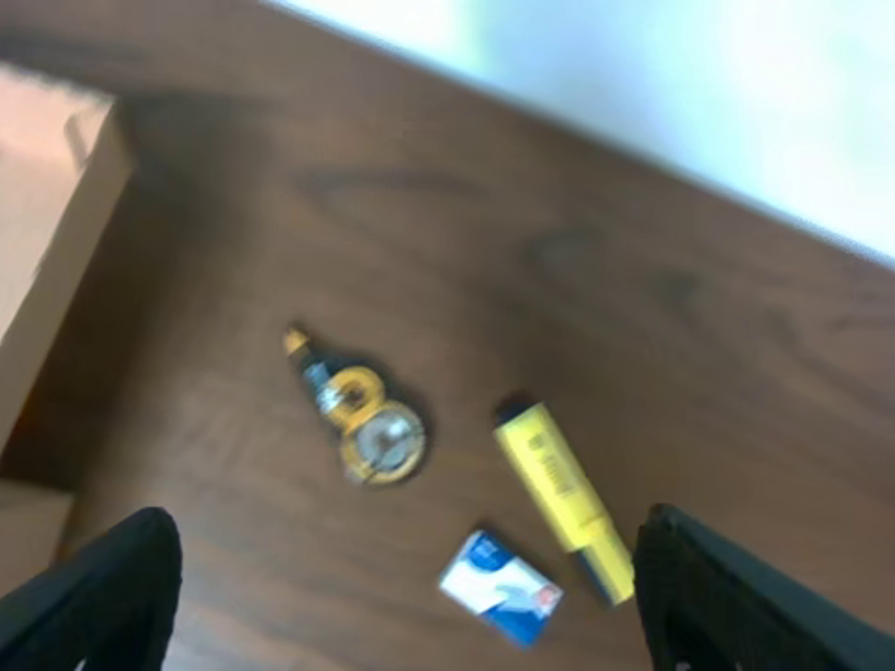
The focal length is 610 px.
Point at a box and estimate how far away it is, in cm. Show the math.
Location: (491, 580)
Edge pixels: (457, 556), (546, 620)
Size in the image = √((546 - 457)² + (620 - 556)²) = 110 px
True size ≈ 5.4 cm
Distance = focal length × true size / size in the image = 610 × 5.4 / 110 = 29.9 cm
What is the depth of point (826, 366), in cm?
38.2
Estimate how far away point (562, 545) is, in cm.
32.5
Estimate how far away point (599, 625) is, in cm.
31.9
